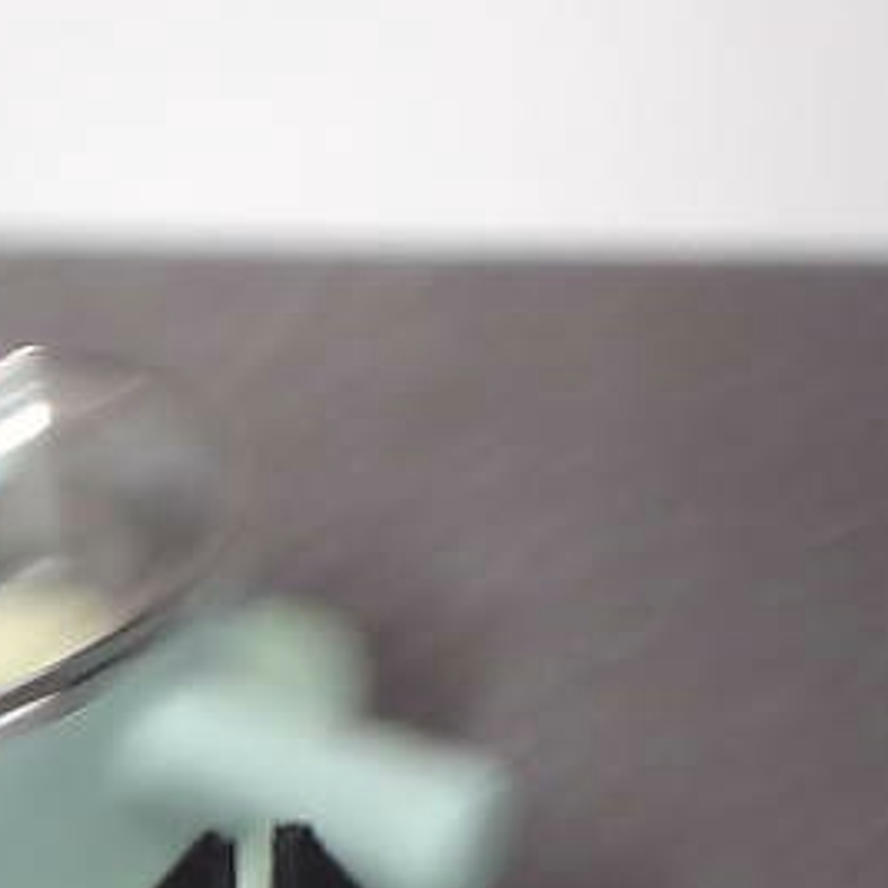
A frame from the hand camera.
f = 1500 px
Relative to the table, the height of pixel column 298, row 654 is 5.8 centimeters.
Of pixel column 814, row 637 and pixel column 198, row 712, pixel column 198, row 712 is higher.
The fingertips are 26.2 centimeters off the table.
